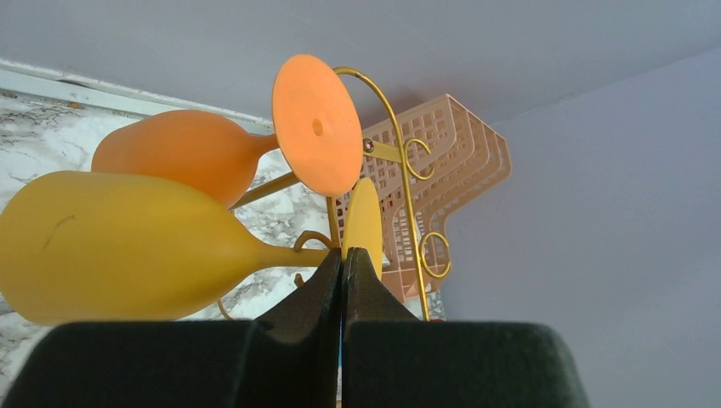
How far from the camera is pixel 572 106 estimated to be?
2.798ft

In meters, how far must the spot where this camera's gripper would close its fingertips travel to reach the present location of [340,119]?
0.090

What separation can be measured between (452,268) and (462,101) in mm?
490

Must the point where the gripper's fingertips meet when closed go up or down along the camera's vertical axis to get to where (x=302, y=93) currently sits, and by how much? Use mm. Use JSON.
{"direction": "up", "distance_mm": 76}

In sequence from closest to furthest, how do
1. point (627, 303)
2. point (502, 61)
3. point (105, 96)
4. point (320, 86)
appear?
point (320, 86)
point (105, 96)
point (502, 61)
point (627, 303)

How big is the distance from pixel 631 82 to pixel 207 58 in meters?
0.848

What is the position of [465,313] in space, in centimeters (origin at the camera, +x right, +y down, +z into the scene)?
(28.2, 29.1, 101.9)

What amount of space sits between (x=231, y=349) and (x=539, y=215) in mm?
978

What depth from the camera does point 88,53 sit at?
0.386 metres

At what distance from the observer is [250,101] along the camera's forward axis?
559 mm

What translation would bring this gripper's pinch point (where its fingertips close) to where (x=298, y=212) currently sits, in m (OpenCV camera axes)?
(-0.108, -0.011, 0.494)

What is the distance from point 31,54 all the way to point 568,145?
95.7 centimetres

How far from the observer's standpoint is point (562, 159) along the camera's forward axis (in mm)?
871

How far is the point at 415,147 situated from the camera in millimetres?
604

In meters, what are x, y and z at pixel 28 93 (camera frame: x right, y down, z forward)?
(-0.345, -0.118, 0.374)

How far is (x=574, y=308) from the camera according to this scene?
86.7 cm

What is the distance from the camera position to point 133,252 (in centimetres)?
15.5

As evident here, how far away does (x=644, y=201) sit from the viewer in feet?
2.565

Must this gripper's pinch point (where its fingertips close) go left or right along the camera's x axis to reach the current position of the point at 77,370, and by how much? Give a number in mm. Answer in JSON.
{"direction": "left", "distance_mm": 17}

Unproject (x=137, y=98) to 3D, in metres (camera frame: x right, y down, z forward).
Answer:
(-0.287, -0.140, 0.462)

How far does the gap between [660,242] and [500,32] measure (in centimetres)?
60.6

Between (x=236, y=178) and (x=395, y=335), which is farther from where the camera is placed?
(x=236, y=178)

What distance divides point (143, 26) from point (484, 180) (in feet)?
2.112

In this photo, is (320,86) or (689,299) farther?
(689,299)

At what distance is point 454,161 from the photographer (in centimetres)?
64.6

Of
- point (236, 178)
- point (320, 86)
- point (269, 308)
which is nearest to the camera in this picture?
point (320, 86)

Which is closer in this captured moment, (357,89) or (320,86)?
(320,86)
